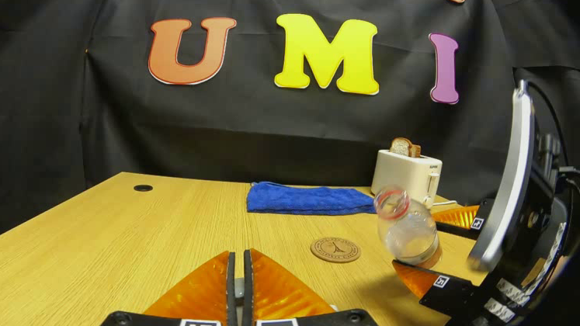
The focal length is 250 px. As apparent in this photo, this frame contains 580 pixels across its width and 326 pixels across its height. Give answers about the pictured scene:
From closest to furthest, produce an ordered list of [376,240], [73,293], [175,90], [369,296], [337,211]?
[73,293]
[369,296]
[376,240]
[337,211]
[175,90]

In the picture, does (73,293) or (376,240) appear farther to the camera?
(376,240)

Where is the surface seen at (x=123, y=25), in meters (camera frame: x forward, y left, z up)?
(0.635, 0.595, 0.597)

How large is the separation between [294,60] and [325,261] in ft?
2.12

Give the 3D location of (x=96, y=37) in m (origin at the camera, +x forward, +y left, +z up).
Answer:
(0.614, 0.714, 0.555)

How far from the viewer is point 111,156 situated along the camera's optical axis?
28.51 inches

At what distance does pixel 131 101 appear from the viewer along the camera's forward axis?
682 millimetres

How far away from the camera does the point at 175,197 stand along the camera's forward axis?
56.4 centimetres

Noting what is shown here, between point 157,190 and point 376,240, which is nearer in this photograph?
point 376,240

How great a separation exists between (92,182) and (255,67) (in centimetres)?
77.3

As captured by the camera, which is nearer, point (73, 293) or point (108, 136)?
point (73, 293)

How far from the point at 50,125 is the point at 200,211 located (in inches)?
25.80

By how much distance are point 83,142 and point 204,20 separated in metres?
0.68

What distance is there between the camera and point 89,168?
705mm

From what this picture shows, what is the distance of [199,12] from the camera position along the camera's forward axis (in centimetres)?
68.2

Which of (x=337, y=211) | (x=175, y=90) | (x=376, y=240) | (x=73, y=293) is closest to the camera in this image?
(x=73, y=293)

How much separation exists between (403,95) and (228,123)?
0.58m

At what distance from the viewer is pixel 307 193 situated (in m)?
0.64

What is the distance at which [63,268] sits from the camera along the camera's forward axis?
0.20 metres

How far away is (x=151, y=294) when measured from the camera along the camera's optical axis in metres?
0.22

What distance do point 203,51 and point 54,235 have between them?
28.71 inches

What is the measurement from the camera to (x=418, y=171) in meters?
0.57

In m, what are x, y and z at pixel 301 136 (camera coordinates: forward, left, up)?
(0.748, -0.037, 0.089)
